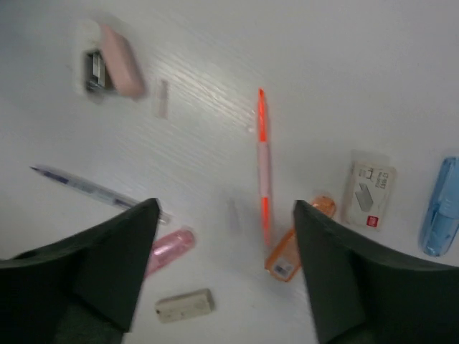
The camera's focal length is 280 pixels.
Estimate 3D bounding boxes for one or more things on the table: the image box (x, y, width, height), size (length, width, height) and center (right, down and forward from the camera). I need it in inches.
- pink highlighter: [100, 24, 46, 74]; [2.4, 0.8, 0.9]; [-3.6, -3.7, 9.7] in

